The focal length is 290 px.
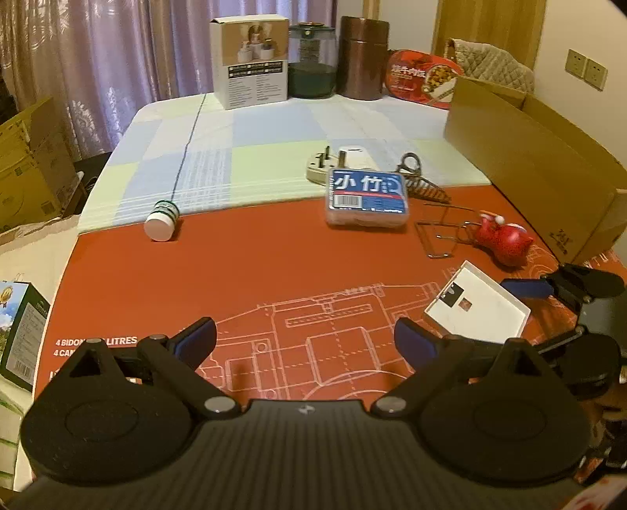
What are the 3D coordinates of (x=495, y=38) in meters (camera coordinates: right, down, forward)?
(0.587, -0.661, 0.587)

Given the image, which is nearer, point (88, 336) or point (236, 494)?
point (236, 494)

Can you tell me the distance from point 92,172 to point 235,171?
128.4cm

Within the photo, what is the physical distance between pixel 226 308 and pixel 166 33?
136.3 cm

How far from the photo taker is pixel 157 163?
37.6 cm

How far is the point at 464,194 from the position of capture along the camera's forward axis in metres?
0.36

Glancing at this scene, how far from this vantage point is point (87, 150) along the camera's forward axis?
1.24m

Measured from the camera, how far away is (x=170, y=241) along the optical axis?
0.28 m

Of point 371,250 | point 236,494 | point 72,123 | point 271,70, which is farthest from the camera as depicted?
point 72,123

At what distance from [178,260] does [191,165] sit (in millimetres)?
172

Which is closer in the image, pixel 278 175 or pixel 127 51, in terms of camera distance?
pixel 278 175

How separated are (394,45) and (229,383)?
3.396ft

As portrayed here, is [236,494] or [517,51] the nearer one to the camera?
[236,494]

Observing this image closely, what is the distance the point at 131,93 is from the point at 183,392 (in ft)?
5.22

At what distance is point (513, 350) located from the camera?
0.07 meters

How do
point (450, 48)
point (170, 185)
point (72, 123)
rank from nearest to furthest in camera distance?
point (170, 185), point (450, 48), point (72, 123)

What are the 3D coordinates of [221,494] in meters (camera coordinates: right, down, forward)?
(-0.014, 0.041, 0.035)

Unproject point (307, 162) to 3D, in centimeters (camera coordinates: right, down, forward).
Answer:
(0.1, -10.8, 35.1)

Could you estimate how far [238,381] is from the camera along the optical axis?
187 mm

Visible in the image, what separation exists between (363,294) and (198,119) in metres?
0.44

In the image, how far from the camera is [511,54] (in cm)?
63.4

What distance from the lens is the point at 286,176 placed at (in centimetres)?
35.9

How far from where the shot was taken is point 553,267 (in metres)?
0.27
